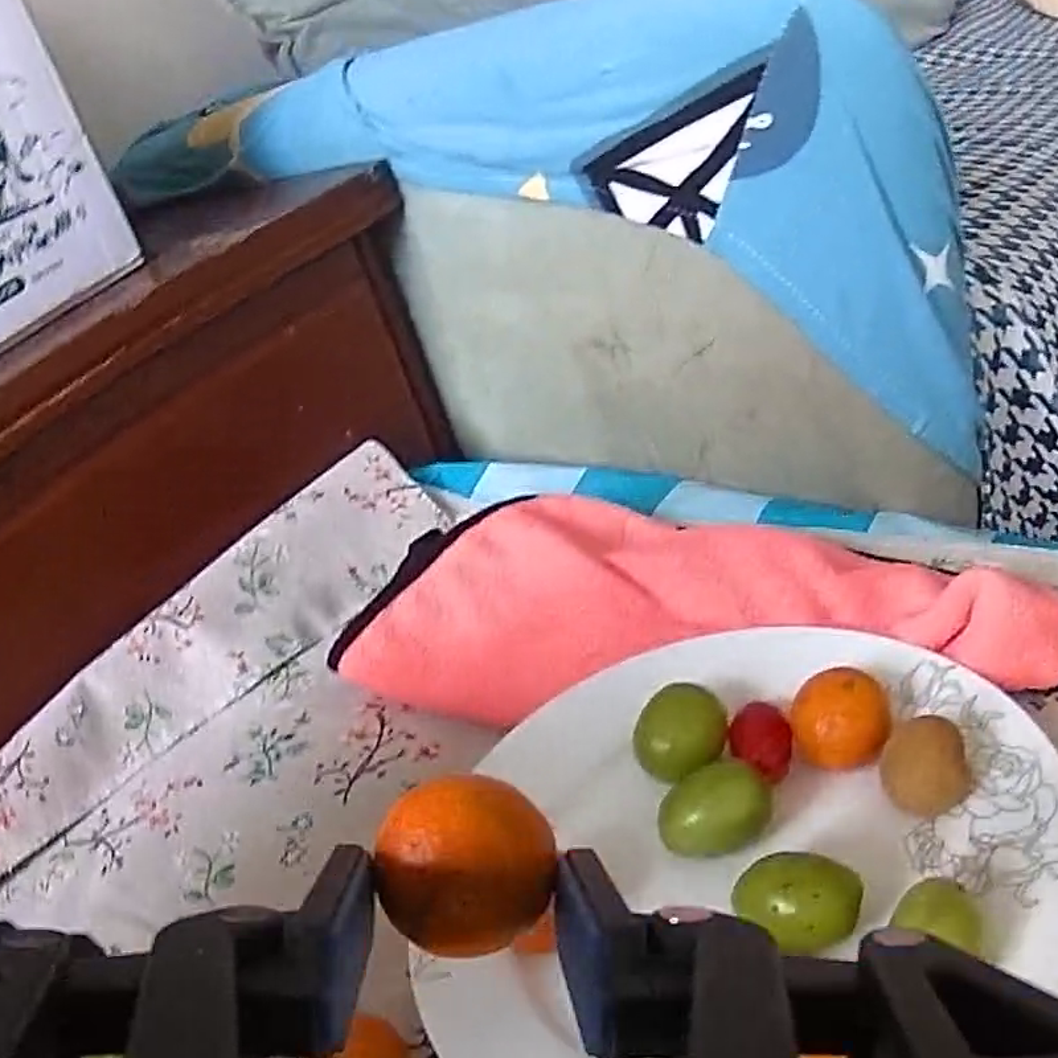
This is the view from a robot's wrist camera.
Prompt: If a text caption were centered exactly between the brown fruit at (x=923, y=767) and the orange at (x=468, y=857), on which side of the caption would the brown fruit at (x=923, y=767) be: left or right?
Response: Right.

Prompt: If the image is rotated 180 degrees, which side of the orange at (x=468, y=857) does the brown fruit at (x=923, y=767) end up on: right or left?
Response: Left.

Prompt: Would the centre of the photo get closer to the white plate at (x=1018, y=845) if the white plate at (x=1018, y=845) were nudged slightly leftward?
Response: Yes.

